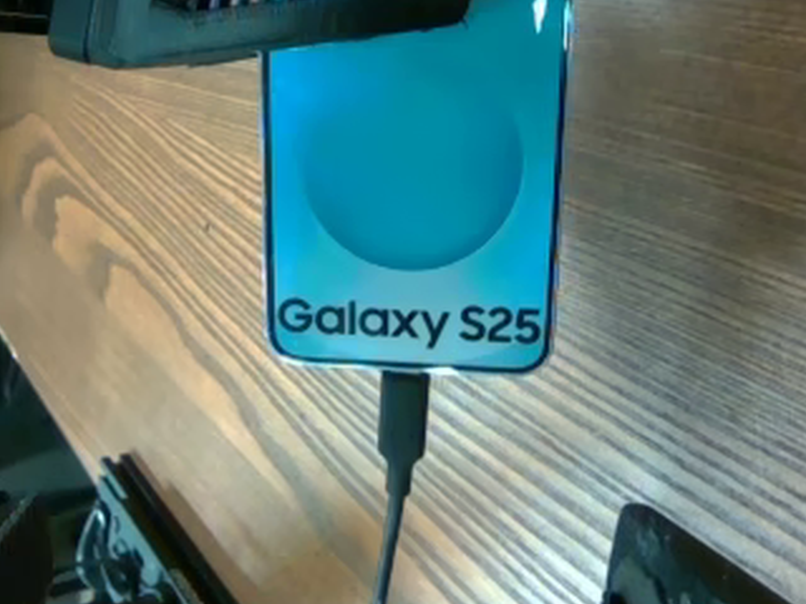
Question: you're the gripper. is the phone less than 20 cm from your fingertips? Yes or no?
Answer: Yes

